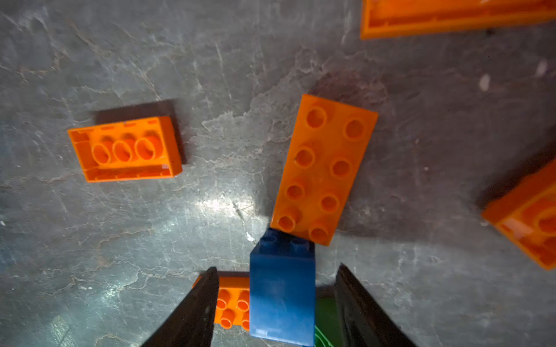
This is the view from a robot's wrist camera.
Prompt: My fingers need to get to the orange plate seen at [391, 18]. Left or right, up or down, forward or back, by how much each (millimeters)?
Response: Looks like 46 mm right, 102 mm up and 29 mm forward.

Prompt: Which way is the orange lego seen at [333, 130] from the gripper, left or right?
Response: Confirmed: right.

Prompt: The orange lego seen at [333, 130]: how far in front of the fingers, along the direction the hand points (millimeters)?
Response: Around 18 mm forward.

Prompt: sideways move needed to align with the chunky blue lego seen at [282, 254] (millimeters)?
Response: Close to 5 mm right.

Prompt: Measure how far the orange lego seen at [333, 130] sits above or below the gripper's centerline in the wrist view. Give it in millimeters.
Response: Should be 64 mm up.

